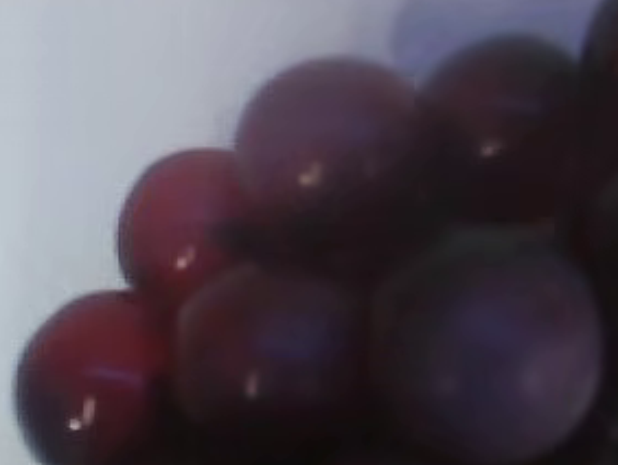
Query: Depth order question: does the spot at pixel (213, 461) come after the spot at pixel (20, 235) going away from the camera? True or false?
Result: false
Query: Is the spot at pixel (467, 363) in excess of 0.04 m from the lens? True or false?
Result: true
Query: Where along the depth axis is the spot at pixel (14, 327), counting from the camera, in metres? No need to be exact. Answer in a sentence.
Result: The scene depth at the spot at pixel (14, 327) is 0.14 m.
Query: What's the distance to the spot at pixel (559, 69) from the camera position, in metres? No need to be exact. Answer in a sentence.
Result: Looking through the camera, the spot at pixel (559, 69) is about 0.10 m away.
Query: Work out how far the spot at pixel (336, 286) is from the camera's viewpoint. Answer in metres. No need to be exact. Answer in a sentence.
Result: Judging by eye, the spot at pixel (336, 286) is 0.09 m from the camera.
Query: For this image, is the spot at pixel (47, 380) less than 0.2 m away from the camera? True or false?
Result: true
